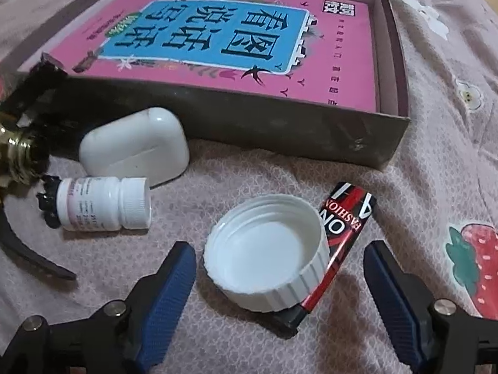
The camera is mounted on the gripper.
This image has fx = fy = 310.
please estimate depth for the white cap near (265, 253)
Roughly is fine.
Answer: 12 centimetres.
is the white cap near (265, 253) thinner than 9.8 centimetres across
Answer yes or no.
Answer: Yes.
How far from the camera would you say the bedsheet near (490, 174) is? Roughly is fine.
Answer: 17 centimetres.
